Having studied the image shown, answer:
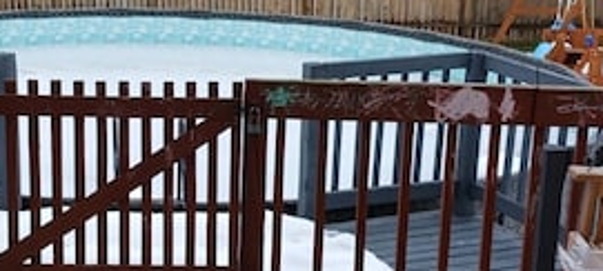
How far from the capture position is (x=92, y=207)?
3.55 m

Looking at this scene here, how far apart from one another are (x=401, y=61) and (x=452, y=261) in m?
1.84

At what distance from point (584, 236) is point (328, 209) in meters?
3.68

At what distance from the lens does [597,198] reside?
105 inches

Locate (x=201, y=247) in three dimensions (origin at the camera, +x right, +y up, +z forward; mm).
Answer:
(-491, -552, 5222)

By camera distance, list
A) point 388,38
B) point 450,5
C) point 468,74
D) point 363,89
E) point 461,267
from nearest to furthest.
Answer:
point 363,89 → point 461,267 → point 468,74 → point 388,38 → point 450,5

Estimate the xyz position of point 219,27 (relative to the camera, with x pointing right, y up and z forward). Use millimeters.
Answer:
(-922, 1207, 11923)

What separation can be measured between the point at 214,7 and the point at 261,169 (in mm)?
9584

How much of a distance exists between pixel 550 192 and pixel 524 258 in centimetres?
25

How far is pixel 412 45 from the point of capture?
1065cm

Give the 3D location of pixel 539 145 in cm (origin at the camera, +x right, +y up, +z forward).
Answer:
(81, -3, 376)

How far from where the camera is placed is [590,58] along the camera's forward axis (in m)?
9.68

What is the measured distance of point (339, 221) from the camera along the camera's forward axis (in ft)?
21.0

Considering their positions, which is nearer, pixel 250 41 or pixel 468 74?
pixel 468 74

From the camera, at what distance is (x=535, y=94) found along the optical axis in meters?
3.53

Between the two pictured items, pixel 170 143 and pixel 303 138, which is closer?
pixel 170 143

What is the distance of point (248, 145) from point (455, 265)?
7.33ft

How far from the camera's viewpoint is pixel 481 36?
13345 mm

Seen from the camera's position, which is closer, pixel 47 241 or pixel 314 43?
pixel 47 241

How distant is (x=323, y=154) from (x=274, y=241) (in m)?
0.34

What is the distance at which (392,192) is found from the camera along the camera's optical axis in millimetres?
6385

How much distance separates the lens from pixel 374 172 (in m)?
6.55

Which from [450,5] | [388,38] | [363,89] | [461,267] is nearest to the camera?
[363,89]
